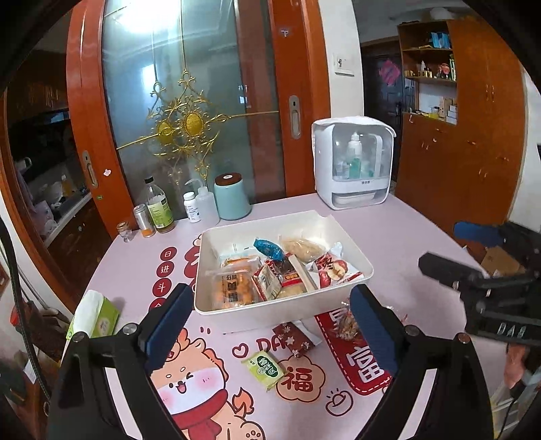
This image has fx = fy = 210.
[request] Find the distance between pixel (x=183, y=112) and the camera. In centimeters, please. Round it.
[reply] Roughly 57 centimeters.
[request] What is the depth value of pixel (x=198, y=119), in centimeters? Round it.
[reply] Roughly 59 centimeters.
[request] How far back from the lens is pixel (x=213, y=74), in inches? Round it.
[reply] Roughly 21 inches.
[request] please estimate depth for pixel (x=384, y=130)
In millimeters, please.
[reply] Roughly 546 millimeters.
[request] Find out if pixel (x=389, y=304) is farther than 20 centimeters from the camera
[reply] Yes.
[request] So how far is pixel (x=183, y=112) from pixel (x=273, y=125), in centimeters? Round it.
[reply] Roughly 31 centimeters.
